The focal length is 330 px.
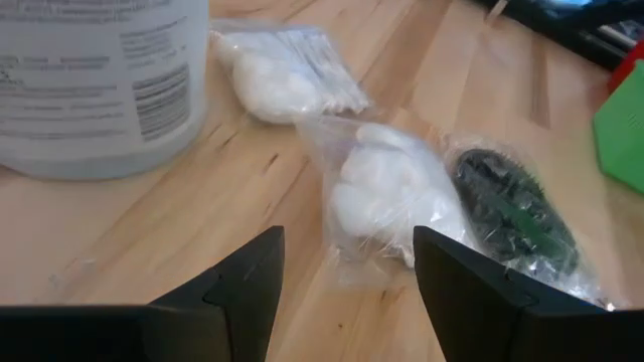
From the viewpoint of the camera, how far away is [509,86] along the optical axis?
31.6 cm

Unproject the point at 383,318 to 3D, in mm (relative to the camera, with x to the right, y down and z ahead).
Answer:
(28, 62, 151)

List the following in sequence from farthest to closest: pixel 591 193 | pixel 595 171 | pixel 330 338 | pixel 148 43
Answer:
pixel 595 171
pixel 591 193
pixel 330 338
pixel 148 43

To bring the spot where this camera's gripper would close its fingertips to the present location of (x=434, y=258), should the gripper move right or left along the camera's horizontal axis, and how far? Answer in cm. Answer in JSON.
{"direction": "right", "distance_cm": 2.0}

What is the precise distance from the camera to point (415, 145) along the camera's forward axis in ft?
0.616

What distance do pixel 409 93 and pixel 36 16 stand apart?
0.746 feet

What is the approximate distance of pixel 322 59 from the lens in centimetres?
23.3

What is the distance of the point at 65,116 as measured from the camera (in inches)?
4.42

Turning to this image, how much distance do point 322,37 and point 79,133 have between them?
187 millimetres

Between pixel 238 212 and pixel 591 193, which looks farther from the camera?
pixel 591 193

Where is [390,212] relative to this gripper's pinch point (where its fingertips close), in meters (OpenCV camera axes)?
(0.019, -0.006, 0.035)

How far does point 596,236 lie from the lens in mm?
229

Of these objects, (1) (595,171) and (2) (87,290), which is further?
(1) (595,171)

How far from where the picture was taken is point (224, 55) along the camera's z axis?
0.666 feet

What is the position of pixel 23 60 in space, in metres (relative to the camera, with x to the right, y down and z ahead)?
(-0.087, -0.036, 0.093)

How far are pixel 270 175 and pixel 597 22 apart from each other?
18.67 inches

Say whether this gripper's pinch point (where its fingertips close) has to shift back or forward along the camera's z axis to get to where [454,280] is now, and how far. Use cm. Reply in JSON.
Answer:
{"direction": "back", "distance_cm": 3.0}

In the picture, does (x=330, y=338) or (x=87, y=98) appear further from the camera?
(x=330, y=338)

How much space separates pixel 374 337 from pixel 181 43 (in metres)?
0.144

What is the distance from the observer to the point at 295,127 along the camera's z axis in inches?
7.86

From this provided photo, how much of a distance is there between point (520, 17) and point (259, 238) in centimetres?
48.8

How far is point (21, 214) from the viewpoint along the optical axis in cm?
13.0

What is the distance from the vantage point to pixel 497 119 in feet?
0.908

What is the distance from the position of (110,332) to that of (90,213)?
0.130 m

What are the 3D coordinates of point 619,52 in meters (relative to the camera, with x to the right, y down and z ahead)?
(0.372, -0.165, 0.407)

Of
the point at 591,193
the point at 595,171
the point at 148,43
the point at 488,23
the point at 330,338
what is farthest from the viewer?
the point at 488,23

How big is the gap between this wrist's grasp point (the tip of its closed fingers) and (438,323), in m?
0.035
